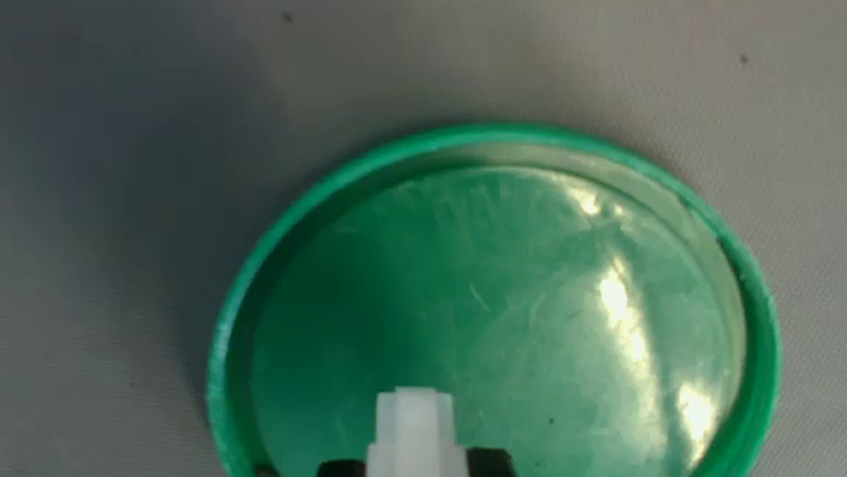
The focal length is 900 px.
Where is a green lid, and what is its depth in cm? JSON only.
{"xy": [519, 325], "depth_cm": 14.1}
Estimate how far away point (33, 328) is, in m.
0.14
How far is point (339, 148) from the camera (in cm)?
13.2
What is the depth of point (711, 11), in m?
0.12
